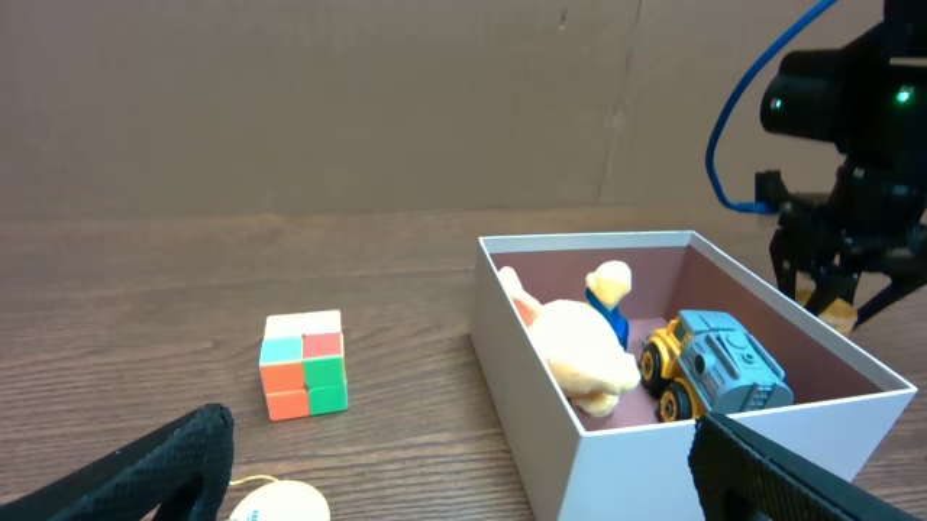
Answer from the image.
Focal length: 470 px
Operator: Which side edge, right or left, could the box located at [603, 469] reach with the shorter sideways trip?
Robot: right
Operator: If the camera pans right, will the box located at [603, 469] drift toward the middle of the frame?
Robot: yes
